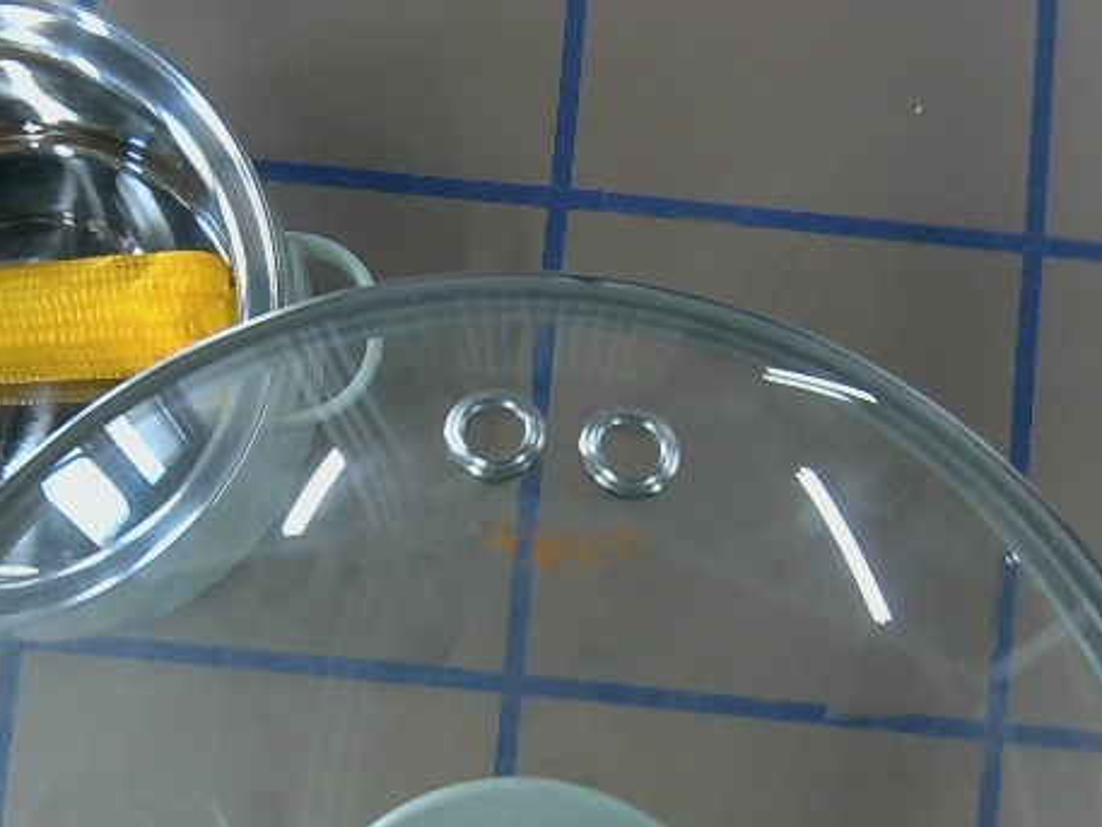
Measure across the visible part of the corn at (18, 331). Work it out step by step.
Actual size ≈ 5.7 cm
Opposite edges: (13, 266), (24, 398)
Apparent size = √((24 − 13)² + (398 − 266)²) = 132 px
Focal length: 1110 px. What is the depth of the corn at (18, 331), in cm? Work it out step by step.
Distance from the camera = focal length × actual size / apparent size = 1110 × 5.7 / 132 = 47.9 cm
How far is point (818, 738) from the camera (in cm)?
52.6
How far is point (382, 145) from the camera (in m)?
0.54
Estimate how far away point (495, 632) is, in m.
0.54
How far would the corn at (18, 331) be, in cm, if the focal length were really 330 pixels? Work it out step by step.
Distance from the camera = focal length × actual size / apparent size = 330 × 5.7 / 132 = 14.2 cm
